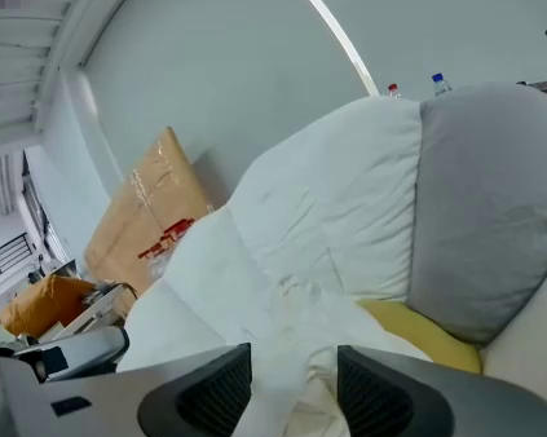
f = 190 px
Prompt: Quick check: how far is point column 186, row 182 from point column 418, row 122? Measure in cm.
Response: 101.4 centimetres

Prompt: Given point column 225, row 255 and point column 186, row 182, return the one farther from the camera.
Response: Point column 186, row 182

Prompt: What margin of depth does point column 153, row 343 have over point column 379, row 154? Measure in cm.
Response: 5.3 centimetres

